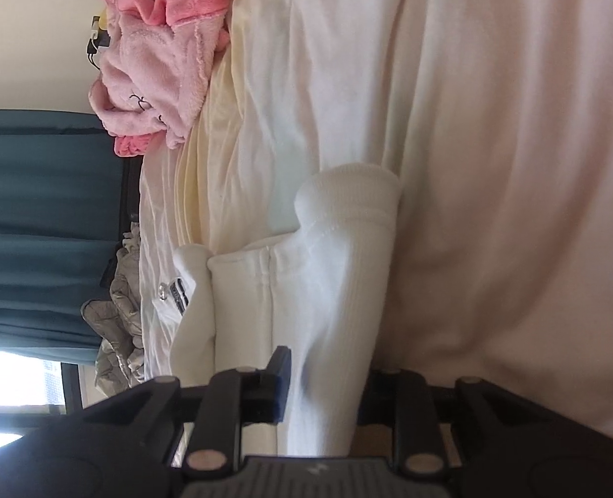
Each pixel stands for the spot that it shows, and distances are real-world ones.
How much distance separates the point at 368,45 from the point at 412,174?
2.36 inches

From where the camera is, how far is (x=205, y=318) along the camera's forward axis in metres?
0.303

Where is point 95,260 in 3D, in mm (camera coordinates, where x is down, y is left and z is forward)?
(41, 982, 1527)

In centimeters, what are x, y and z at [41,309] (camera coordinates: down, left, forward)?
(25.5, 120.4, 134.5)

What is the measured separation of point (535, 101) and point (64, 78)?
183.8 centimetres

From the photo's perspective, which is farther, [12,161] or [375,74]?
[12,161]

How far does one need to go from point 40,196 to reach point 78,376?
2.920 ft

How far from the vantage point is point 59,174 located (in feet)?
4.946

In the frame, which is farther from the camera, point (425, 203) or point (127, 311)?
point (127, 311)

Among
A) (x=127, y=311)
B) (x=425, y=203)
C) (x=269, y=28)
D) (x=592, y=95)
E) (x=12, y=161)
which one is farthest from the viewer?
(x=12, y=161)

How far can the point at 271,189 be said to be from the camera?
253mm

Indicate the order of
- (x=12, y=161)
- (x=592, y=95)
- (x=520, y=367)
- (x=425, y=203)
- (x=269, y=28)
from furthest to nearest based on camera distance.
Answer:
(x=12, y=161), (x=269, y=28), (x=425, y=203), (x=520, y=367), (x=592, y=95)

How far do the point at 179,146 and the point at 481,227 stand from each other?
1.681 feet

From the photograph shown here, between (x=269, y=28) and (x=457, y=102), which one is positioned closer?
(x=457, y=102)

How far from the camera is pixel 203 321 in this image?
30.1 centimetres

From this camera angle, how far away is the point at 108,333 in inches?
45.08

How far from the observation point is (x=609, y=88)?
0.065m

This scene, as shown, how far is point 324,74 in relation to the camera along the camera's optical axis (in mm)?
176

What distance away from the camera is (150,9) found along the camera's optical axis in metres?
0.337

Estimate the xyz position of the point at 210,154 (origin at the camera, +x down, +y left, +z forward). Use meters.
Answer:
(-0.098, 0.100, 0.367)

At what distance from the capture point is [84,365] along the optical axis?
4.825ft

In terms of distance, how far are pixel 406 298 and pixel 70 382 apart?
188.5cm

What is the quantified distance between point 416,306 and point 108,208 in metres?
1.805
